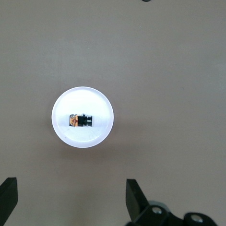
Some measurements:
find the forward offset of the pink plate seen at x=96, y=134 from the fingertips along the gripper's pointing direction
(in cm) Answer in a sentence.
It's 40.8cm.
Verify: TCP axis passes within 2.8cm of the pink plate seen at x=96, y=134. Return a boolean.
False
